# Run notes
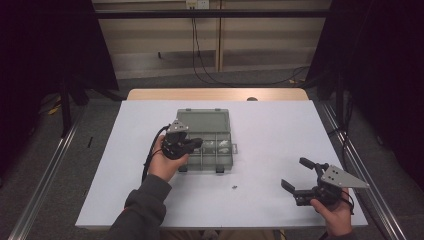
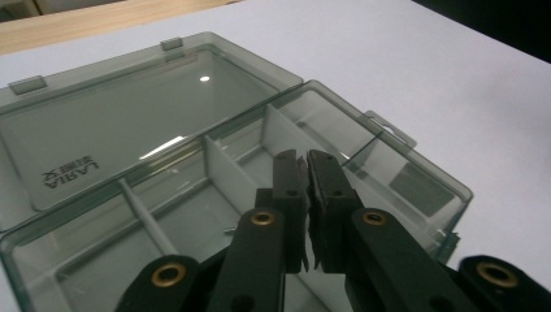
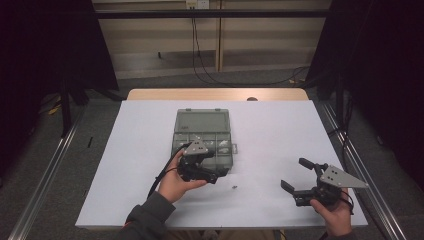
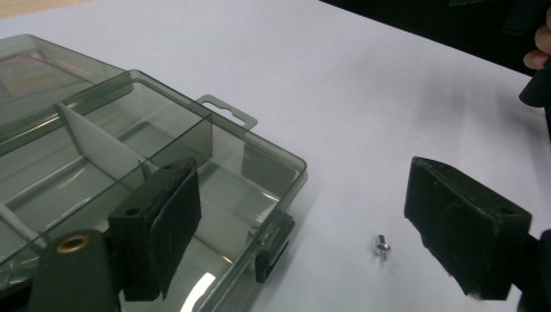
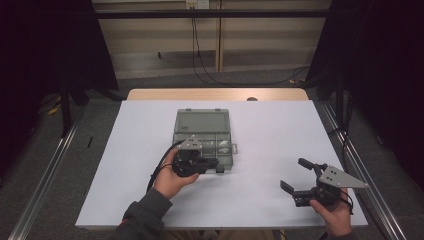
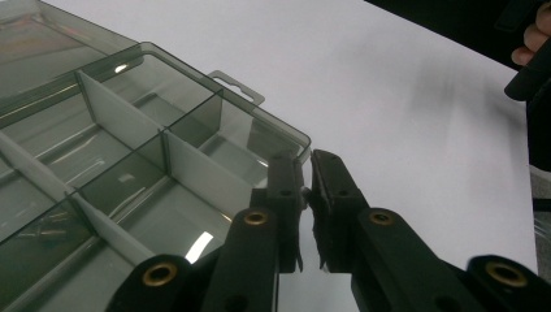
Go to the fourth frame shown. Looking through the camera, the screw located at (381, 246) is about 16.4cm away.
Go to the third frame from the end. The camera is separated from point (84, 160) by 17.2cm.
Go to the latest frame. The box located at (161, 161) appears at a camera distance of 15.6cm.
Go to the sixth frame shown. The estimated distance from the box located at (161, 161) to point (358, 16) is 34.5cm.
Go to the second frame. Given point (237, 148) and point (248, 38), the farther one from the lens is point (248, 38).
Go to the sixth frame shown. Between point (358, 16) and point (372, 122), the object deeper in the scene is point (358, 16).
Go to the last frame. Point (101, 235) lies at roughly 13.8cm from the camera.
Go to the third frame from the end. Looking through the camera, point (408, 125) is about 25.6cm away.
